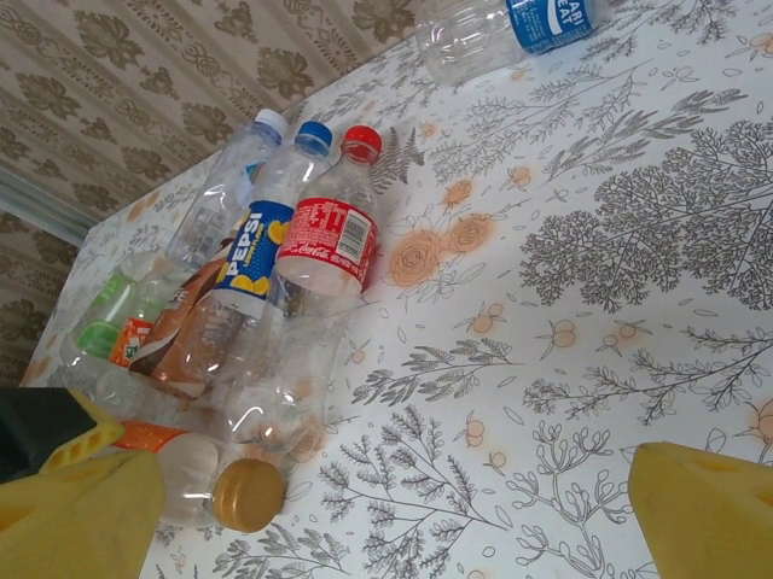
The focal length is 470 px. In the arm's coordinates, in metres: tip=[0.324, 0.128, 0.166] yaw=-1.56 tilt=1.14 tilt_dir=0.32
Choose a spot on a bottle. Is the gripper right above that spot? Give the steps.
Bottle: pixel (468, 39)
Going straight down, the gripper lands at: (595, 540)
Error right in the image ≈ 0.006 m, ignoring height (the point only appears left of the landing spot because of the viewpoint)
Error up in the image ≈ 0.314 m
Image right, in the arm's axes = (cos(yaw), sin(yaw)) = (cos(-1.56), sin(-1.56)) = (0.011, -1.000)
Image up, in the arm's axes = (-sin(yaw), cos(yaw)) = (1.000, 0.011)
Move = error right × image right + error up × image up = 0.006 × (0.011, -1.000) + 0.314 × (1.000, 0.011) = (0.314, -0.003) m
Target = tip + move = (0.324, 0.128) + (0.314, -0.003) = (0.638, 0.125) m
Distance to move = √(0.314² + (-0.003)²) = 0.314 m
Lined up (within 0.02 m)? 0.314 ≥ 0.02, so no
